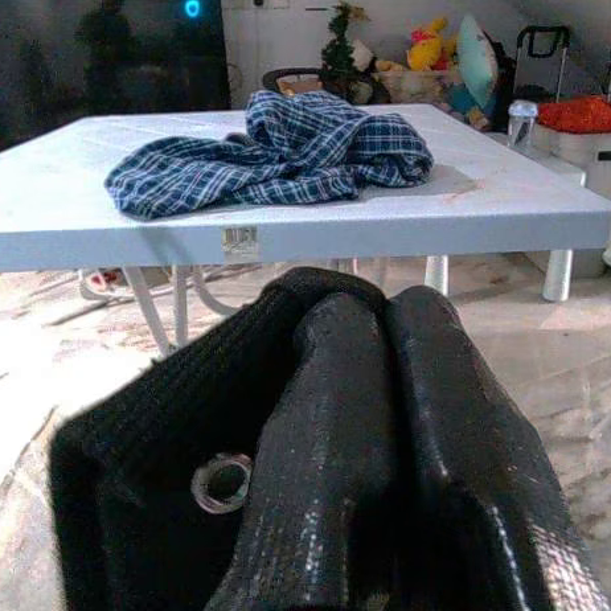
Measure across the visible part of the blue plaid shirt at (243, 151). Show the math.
True size ≈ 31.8 cm
Opposite edges: (120, 163), (419, 134)
Apparent size = √((419 − 120)² + (163 − 134)²) = 300 px
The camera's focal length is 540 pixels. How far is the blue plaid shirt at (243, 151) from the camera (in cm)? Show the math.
Distance = focal length × true size ÷ apparent size = 540 × 31.8 ÷ 300 = 57.2 cm
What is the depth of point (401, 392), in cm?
7.3
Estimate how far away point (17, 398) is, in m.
1.435
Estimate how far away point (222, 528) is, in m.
0.071
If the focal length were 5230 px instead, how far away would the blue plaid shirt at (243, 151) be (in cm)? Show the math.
Distance = focal length × true size ÷ apparent size = 5230 × 31.8 ÷ 300 = 554.4 cm
